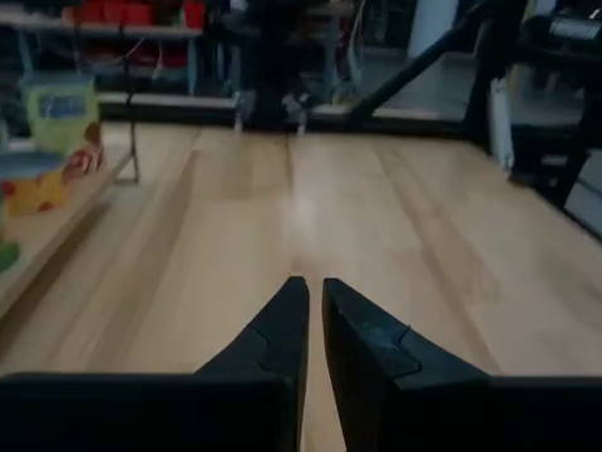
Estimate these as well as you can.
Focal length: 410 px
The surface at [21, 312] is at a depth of 11.4in.
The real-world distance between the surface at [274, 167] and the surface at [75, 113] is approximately 10.3in.
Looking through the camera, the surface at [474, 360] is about 11.5in away.
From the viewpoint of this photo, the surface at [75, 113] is 14.5in away.
